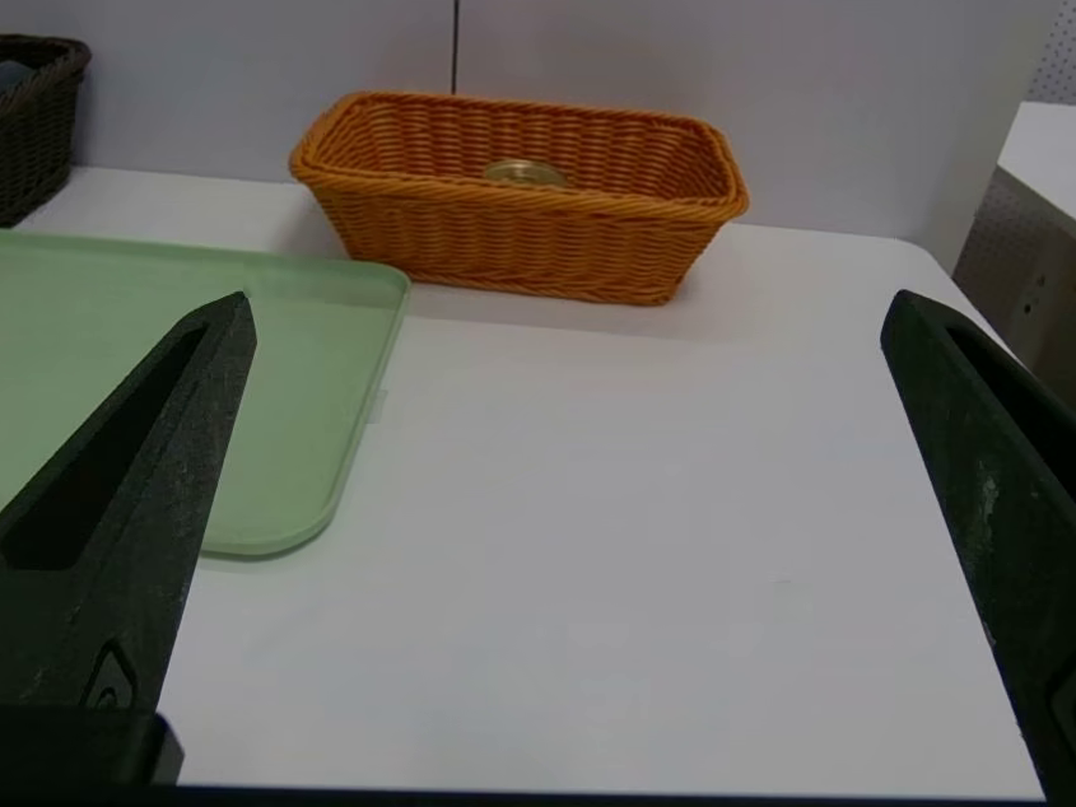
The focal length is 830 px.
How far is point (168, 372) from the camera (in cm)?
9.9
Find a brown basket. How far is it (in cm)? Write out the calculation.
Location: (597, 238)
Opposite edges: (300, 179), (734, 216)
Apparent span = √((734 − 300)² + (216 − 179)²) = 436 px
True span ≈ 26.4 cm
Depth = focal length × true span ÷ apparent span = 830 × 26.4 ÷ 436 = 50.3 cm
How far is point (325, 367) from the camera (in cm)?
47.4
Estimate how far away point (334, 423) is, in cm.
43.2
